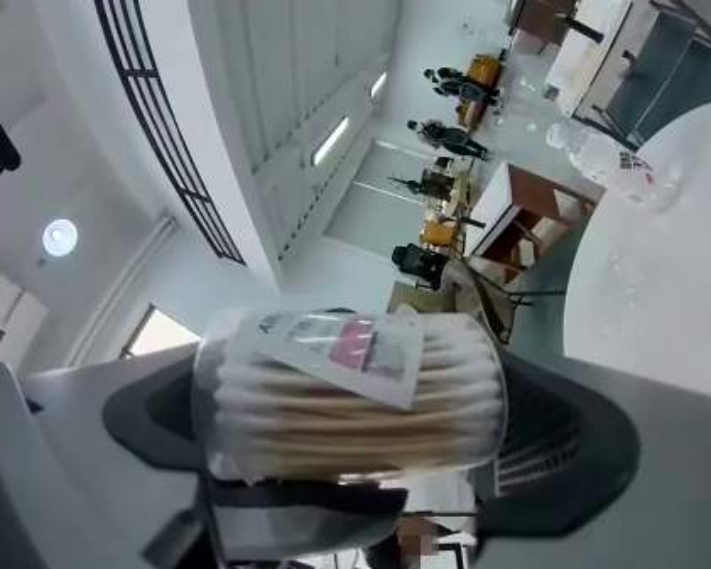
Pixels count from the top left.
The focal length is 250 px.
The scene depth at the spot at [178, 336] is 4.0 m.
The scene depth at the spot at [316, 186] is 4.5 m.
The scene depth at the spot at [537, 59] is 2.2 m.
The scene depth at the spot at [147, 345] is 3.9 m.
The scene depth at the spot at [375, 58] is 4.1 m.
The scene depth at the spot at [213, 162] is 1.9 m.
Measured point to point, the spot at [178, 336] and the spot at [215, 252] are 1.6 m apart.
Going straight from the spot at [213, 162] to the spot at [537, 59] covers 4.4 m.
